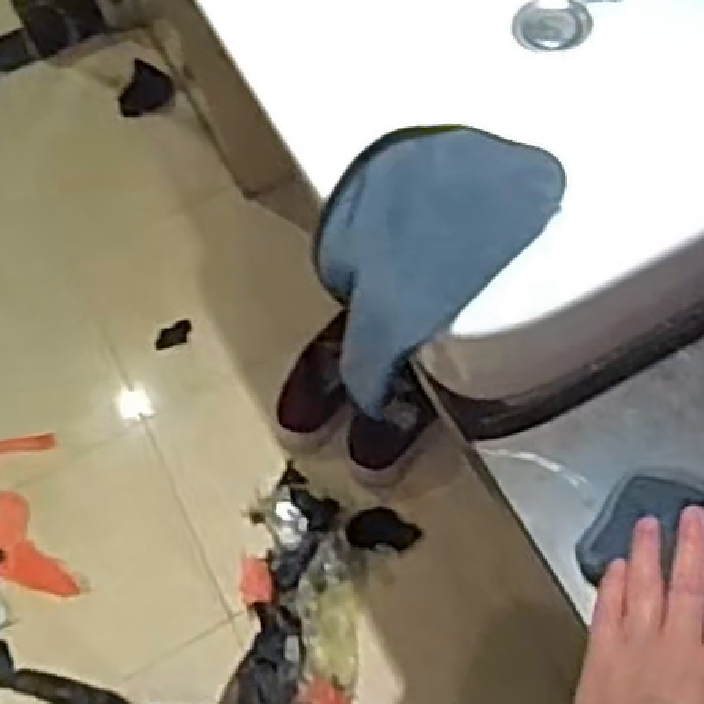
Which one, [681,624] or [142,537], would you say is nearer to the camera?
[681,624]

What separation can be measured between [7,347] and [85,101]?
0.46m

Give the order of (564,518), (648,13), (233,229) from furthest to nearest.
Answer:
1. (233,229)
2. (648,13)
3. (564,518)

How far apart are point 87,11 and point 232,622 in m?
1.05

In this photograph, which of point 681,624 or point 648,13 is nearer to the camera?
point 681,624

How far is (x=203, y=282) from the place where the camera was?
67.19 inches

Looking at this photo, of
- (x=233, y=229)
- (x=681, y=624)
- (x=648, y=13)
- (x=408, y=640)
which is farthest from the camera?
(x=233, y=229)

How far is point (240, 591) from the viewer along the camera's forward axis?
4.559 ft

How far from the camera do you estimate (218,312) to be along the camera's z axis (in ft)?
5.54

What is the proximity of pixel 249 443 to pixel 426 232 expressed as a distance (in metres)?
0.93

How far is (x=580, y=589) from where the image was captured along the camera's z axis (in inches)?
23.17

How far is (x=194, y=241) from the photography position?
1737 mm

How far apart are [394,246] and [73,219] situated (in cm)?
127.4

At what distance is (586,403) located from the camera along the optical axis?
2.095ft

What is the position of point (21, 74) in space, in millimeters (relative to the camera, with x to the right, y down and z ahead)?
(-552, -467, 1916)

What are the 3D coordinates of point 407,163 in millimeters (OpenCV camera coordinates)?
(31, -105, 617)

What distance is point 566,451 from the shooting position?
62.7 cm

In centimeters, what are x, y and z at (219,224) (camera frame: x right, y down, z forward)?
(-20.2, -19.8, 174.5)

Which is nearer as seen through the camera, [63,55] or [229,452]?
[229,452]

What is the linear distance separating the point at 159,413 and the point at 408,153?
3.183 ft

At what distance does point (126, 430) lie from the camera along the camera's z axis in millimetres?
1539

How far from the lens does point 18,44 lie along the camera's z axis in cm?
191.6

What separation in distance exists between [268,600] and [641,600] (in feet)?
2.85
